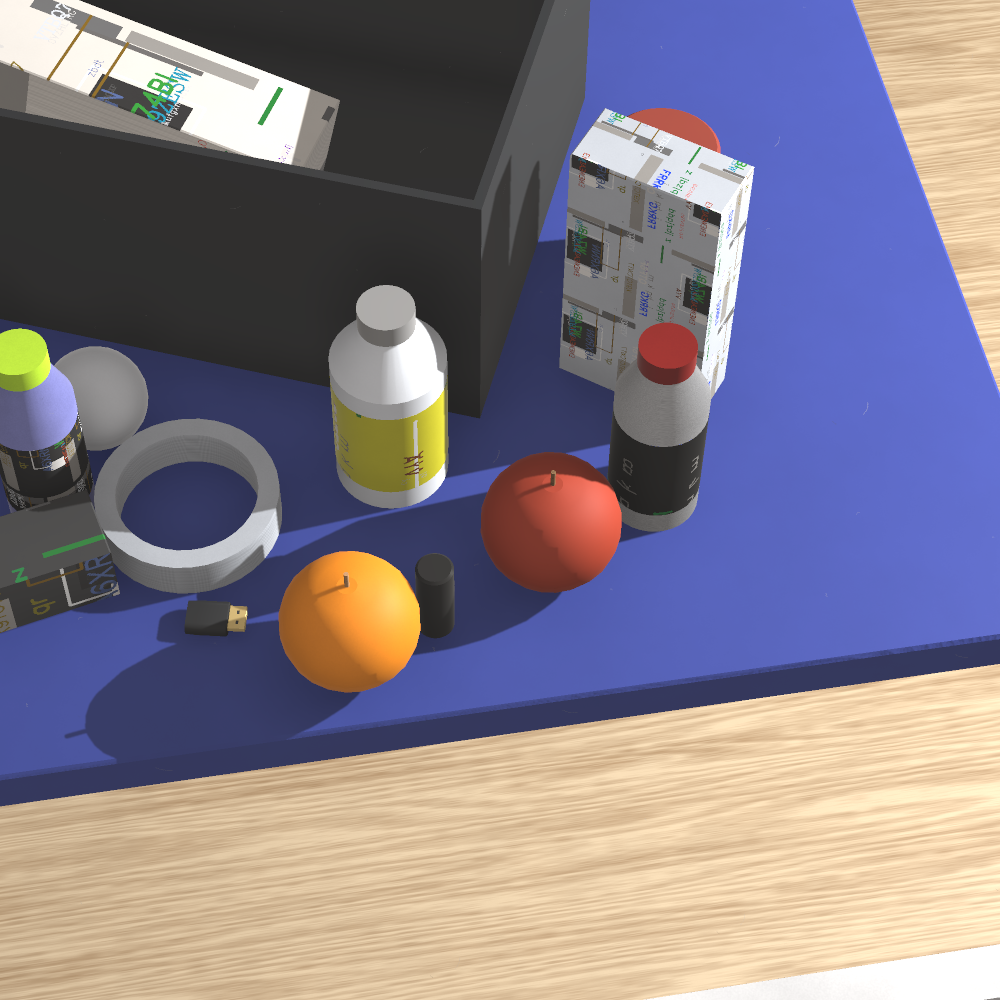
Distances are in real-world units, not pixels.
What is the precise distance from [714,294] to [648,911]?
910 millimetres

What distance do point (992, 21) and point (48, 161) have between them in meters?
1.679

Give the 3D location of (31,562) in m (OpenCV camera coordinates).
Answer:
(-0.240, 0.032, 1.201)

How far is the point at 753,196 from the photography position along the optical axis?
141.0 centimetres

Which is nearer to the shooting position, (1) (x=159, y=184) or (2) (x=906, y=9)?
(1) (x=159, y=184)

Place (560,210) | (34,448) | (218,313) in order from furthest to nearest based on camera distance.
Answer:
(560,210) > (218,313) > (34,448)

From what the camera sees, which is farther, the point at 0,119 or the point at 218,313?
the point at 218,313

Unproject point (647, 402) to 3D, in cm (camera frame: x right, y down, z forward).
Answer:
(7.5, -4.9, 118.8)

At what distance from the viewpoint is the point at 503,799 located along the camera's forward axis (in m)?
2.070

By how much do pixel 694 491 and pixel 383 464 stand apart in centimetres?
16.7

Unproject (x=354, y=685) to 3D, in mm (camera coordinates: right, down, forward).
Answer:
(-73, 93, 1172)

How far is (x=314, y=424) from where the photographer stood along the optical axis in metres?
1.305

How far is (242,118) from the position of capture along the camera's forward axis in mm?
1288

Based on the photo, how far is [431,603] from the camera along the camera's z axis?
3.923ft

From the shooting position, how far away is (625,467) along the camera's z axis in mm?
1230

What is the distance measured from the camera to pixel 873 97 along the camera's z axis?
57.48 inches

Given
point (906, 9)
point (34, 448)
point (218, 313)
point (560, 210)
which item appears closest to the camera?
point (34, 448)

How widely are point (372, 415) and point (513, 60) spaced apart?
332mm

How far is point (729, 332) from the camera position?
129.1 cm

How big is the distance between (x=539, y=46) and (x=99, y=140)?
9.31 inches

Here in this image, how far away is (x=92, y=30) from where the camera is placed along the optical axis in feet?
4.275

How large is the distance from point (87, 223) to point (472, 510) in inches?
10.14
